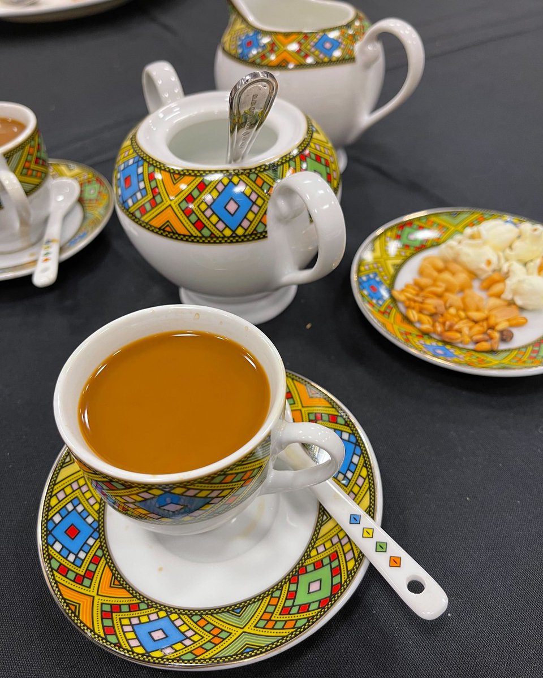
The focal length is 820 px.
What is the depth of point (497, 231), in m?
0.41
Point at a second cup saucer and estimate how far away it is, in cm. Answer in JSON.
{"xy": [201, 573], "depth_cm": 28.3}
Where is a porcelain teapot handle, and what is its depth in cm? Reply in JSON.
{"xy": [373, 53], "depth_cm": 43.8}
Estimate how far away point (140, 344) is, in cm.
29.5
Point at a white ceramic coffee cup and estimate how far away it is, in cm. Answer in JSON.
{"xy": [209, 478], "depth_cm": 24.7}
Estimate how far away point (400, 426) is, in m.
0.35
